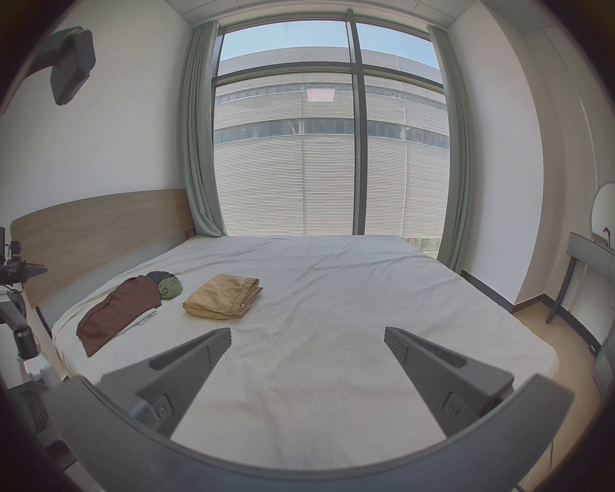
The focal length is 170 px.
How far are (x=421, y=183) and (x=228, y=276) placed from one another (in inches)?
70.48

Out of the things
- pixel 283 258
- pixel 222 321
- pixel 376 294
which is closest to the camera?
pixel 222 321

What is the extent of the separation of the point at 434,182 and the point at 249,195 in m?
1.84

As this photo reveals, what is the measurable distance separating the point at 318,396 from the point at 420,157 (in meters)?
1.90

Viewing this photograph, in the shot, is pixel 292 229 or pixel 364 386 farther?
pixel 292 229

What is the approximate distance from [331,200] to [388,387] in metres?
1.48

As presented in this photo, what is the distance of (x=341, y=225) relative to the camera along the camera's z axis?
5.276 feet

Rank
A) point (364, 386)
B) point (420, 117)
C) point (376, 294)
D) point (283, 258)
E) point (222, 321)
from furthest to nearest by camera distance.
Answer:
point (420, 117)
point (283, 258)
point (376, 294)
point (222, 321)
point (364, 386)

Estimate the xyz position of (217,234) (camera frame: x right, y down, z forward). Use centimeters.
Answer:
(-83.4, -11.1, 144.6)

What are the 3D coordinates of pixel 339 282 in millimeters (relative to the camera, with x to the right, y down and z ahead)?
(140, 153, 685)

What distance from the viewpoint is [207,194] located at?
1344mm

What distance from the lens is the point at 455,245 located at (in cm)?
128.1

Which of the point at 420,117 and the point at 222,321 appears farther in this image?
the point at 420,117

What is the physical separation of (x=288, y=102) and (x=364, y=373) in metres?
1.93

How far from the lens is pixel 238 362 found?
33.3 cm

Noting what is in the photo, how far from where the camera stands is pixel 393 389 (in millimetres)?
251

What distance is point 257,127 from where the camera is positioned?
1329 millimetres

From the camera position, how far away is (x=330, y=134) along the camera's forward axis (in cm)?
136.3

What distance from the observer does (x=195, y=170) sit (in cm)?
123.1

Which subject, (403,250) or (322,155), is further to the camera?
(322,155)

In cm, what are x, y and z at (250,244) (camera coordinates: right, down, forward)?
(-43.3, -1.7, 123.7)

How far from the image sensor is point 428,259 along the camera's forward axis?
0.89 metres

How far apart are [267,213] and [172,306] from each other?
1.18 m
